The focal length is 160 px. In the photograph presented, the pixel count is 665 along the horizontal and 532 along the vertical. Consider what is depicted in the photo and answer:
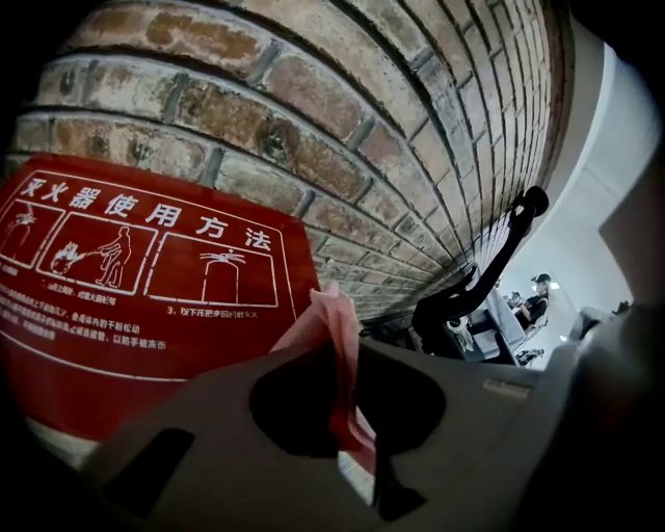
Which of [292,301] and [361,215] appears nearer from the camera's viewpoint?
[292,301]

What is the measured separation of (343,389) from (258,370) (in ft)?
0.210

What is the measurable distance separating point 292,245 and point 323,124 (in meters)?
0.133

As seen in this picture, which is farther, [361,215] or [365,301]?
[365,301]

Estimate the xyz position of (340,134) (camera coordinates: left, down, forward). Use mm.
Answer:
(-5, -143, 144)

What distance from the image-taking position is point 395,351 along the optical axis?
7.3 cm

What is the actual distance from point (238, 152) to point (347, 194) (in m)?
0.146

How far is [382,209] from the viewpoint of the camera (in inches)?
10.07

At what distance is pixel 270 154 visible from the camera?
0.138m

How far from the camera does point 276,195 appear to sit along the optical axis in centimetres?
17.7

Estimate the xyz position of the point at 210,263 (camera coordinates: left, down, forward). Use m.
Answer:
(0.082, 0.000, 0.087)

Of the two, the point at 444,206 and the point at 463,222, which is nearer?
the point at 444,206

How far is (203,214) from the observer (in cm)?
10.1

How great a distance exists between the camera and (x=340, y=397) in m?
0.089

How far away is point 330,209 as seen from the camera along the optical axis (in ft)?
0.728

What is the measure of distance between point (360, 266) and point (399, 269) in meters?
0.178

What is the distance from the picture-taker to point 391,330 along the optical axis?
3.537 ft
